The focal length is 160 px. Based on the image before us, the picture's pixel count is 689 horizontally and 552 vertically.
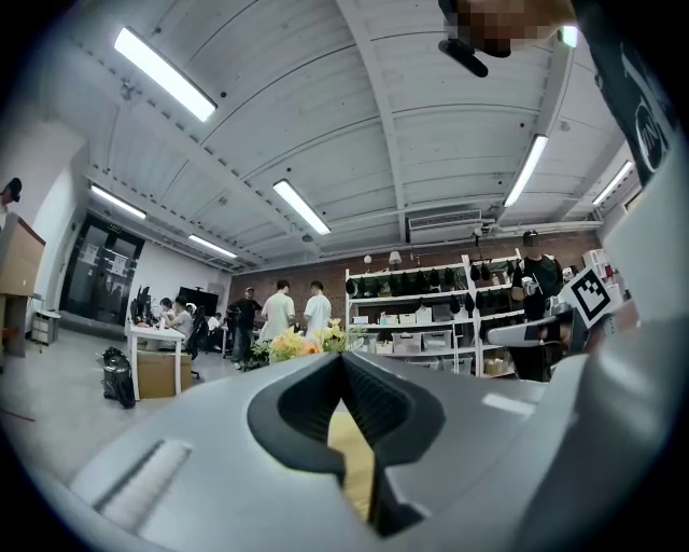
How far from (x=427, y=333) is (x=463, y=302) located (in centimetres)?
78.7

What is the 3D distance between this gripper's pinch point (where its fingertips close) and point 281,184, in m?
2.056

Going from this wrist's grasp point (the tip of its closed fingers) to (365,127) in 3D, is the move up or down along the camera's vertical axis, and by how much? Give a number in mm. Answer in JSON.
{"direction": "up", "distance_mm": 1632}

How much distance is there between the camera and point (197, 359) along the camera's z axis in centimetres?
262.3

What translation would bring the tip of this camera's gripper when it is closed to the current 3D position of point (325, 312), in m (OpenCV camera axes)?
(-0.207, 0.520, 2.248)

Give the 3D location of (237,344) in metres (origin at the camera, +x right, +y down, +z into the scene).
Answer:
(-2.134, 1.491, 2.916)

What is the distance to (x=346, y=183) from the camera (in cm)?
219.0

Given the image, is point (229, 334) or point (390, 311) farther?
point (229, 334)

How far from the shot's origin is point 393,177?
1844 millimetres

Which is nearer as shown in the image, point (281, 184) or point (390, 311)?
point (281, 184)

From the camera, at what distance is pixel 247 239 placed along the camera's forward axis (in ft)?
12.183

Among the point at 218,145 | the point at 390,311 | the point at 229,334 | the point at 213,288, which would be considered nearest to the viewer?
the point at 218,145

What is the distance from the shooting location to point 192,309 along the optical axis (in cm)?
242.9

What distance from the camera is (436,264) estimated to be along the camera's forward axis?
9.892ft

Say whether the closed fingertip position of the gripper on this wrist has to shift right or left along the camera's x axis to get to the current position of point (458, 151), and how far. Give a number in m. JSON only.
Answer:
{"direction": "right", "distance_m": 1.496}

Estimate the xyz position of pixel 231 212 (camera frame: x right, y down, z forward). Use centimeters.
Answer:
(-206.6, -117.4, 268.8)

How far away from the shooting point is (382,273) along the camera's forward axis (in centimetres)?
269.4

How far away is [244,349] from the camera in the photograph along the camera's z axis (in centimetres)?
287.8

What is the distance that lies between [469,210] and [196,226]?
553.7 cm

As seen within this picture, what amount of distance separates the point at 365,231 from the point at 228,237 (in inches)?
131.42

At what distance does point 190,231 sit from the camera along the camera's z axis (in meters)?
2.796

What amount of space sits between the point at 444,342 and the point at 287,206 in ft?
10.947

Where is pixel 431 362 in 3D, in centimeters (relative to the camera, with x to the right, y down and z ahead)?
(131.3, 127.3, 195.3)

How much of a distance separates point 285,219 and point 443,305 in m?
3.105

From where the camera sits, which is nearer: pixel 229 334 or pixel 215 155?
pixel 215 155

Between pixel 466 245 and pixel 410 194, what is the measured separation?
5.738 ft

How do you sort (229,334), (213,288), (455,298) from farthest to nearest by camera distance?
(213,288), (229,334), (455,298)
